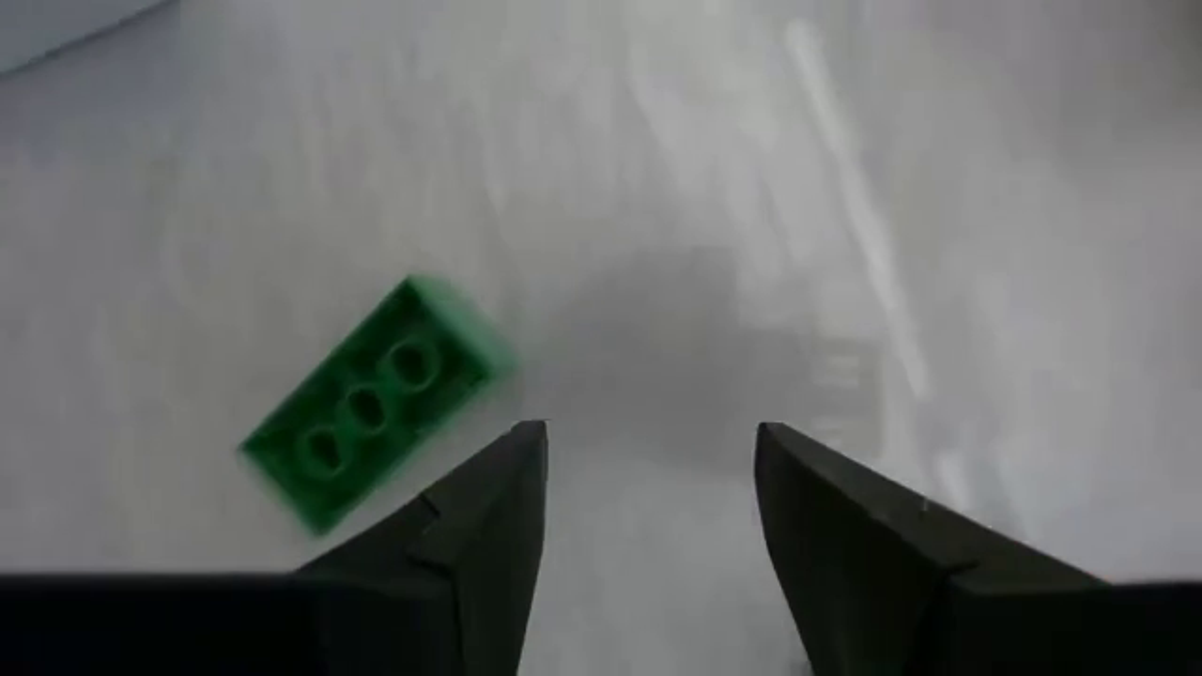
object width the green block ... 31 mm.
the green block longest dimension ... 68 mm.
the green block depth value ... 148 mm.
